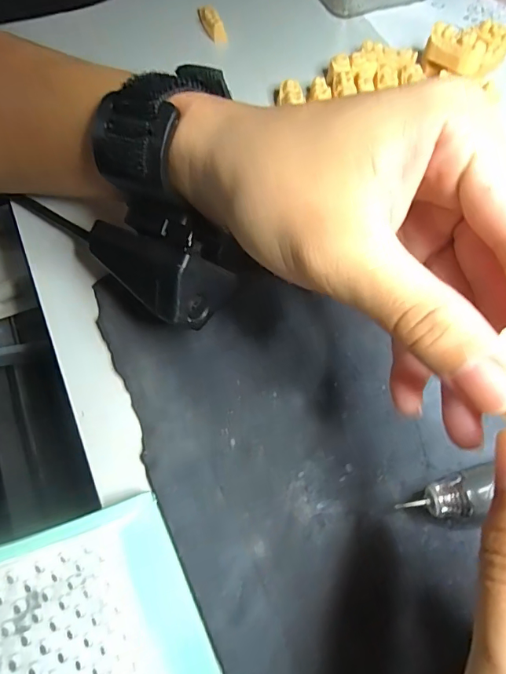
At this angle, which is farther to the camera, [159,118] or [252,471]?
[252,471]

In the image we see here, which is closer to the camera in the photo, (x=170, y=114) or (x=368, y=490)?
(x=170, y=114)

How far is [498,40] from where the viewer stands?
12.02 inches

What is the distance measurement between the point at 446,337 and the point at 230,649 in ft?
0.461

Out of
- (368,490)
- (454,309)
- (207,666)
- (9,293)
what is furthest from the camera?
(9,293)

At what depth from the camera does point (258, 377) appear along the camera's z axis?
0.713 feet

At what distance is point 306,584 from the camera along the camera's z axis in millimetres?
183

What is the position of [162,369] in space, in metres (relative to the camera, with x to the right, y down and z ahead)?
(-0.042, 0.015, 0.220)

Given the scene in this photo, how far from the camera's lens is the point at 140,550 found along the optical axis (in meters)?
0.184

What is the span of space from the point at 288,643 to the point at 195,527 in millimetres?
54

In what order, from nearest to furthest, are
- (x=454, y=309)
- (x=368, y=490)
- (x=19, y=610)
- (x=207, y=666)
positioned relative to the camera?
(x=454, y=309) → (x=19, y=610) → (x=207, y=666) → (x=368, y=490)

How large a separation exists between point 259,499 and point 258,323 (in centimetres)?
8.2

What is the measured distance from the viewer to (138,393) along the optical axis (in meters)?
0.215

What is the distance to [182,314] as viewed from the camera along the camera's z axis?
185 mm

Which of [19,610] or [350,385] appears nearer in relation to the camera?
[19,610]

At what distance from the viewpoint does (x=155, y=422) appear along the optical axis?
0.685 feet

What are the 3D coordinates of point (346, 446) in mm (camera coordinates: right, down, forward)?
(42, 48, 203)

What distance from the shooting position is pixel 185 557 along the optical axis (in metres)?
0.187

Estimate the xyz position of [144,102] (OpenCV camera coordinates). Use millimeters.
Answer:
(-38, -82, 157)

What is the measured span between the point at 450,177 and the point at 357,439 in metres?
0.123

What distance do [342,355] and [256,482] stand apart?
71mm

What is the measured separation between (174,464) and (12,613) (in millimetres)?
72

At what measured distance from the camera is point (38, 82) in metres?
0.183
